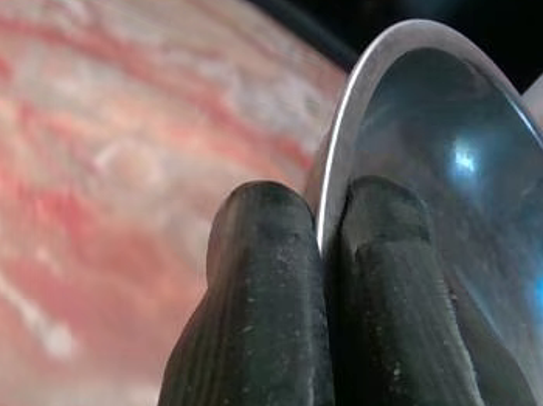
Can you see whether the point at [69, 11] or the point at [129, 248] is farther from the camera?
point at [69, 11]
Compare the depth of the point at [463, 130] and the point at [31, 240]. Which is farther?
point at [31, 240]
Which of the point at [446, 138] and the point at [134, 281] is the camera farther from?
point at [134, 281]
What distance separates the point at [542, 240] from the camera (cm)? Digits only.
22.0
